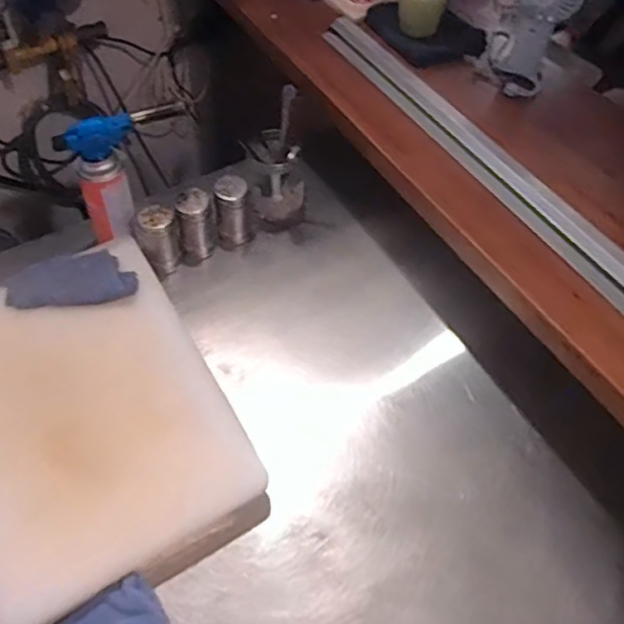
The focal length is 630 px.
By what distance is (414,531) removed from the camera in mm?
734

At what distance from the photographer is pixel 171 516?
68.5cm

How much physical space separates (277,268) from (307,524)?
36.6 centimetres

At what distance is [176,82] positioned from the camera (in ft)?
4.29

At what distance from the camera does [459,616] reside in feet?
2.29

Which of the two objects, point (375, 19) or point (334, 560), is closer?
point (334, 560)

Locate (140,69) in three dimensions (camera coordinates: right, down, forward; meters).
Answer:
(-0.364, -0.514, 1.248)

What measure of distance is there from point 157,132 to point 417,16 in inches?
29.50

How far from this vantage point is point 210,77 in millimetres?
1318

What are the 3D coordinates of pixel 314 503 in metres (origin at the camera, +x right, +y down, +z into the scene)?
(-0.002, 0.205, 0.745)

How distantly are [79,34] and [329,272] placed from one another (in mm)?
687

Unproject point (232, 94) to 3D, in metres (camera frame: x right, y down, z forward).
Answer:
(-0.178, -0.488, 1.348)

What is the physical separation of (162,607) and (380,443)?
0.29m

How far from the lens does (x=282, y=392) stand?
0.83 m

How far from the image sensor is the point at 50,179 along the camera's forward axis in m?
1.39

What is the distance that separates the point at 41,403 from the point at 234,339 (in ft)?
0.85

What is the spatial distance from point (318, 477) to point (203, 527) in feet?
0.47

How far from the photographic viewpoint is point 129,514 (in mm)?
681

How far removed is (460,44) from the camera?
925 mm

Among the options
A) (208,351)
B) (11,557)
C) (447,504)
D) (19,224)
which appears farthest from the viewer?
(19,224)

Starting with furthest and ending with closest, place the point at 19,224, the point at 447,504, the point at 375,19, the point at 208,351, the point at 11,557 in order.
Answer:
the point at 19,224 > the point at 375,19 > the point at 208,351 > the point at 447,504 > the point at 11,557

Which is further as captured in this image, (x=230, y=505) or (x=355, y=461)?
(x=355, y=461)

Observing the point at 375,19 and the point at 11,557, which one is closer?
the point at 11,557
